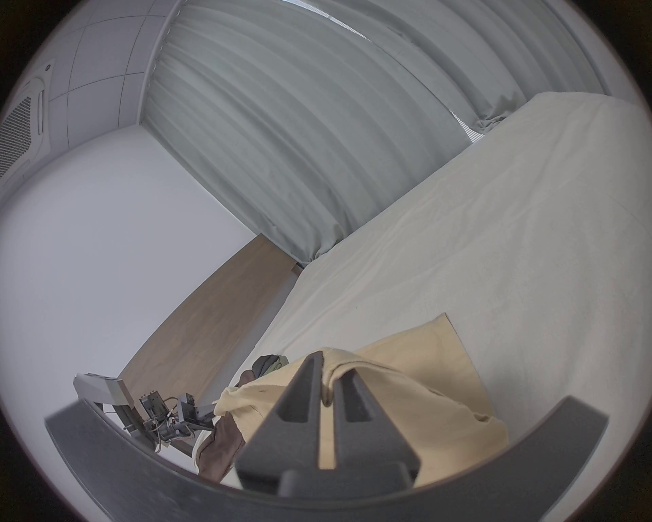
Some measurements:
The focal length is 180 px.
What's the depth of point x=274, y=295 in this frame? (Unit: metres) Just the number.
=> 1.208
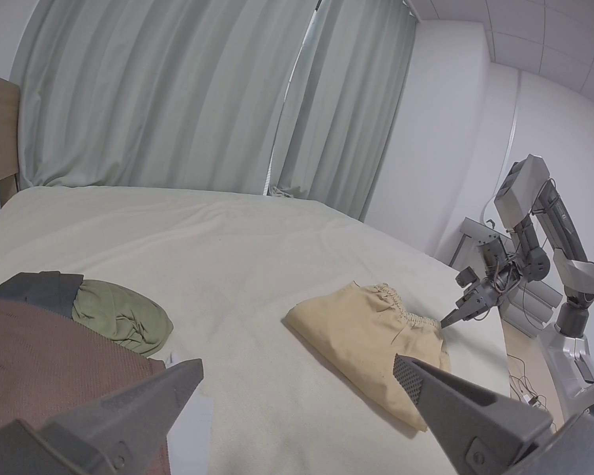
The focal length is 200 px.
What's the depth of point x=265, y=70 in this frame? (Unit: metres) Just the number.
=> 1.035
